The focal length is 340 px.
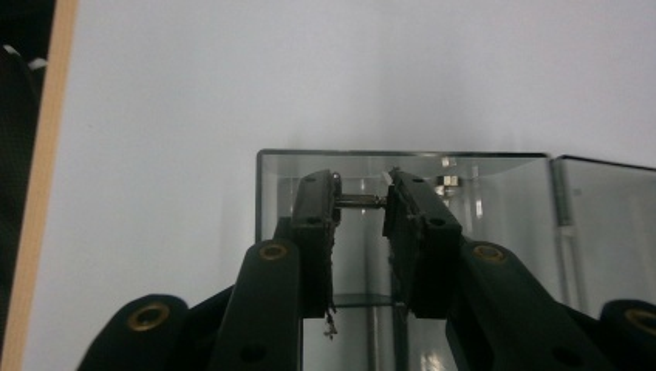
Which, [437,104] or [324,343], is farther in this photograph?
[437,104]

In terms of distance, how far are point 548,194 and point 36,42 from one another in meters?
0.268

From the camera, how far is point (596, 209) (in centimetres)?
18.8

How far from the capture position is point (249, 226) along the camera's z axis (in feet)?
0.544

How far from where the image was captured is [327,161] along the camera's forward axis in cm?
14.1

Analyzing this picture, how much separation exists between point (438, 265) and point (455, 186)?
10.6 centimetres

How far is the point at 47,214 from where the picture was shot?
0.157 m

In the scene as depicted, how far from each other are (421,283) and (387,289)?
9.4 centimetres

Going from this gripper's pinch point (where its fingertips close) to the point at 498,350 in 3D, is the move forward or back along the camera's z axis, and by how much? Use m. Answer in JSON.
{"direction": "back", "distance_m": 0.058}

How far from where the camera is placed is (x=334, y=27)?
0.189 meters

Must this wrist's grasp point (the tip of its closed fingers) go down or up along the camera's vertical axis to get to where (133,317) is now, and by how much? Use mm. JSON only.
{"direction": "down", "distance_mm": 17}

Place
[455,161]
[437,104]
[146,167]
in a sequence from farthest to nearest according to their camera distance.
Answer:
[437,104], [146,167], [455,161]

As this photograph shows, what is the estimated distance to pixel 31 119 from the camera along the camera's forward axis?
18.5 cm

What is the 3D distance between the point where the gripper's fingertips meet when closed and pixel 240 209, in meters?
0.075

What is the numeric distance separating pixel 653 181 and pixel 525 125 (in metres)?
0.083

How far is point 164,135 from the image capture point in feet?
0.554

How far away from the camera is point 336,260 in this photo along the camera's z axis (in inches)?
6.56

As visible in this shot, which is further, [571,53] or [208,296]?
[571,53]

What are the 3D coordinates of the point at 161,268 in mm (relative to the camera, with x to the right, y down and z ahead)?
(-78, 39, 158)

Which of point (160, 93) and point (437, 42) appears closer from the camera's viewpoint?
point (160, 93)

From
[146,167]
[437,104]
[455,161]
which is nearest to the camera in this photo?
[455,161]

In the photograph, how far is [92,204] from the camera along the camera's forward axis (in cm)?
16.0

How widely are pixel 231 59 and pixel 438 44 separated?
0.388 ft

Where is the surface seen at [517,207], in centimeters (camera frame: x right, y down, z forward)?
(10.4, 1.2, 18.3)

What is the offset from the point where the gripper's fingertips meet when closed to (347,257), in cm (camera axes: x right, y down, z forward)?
(0.1, 2.9, 5.5)

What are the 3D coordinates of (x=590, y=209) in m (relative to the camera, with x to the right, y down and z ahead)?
(0.148, 0.014, 0.188)

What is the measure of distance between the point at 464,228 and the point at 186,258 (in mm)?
141
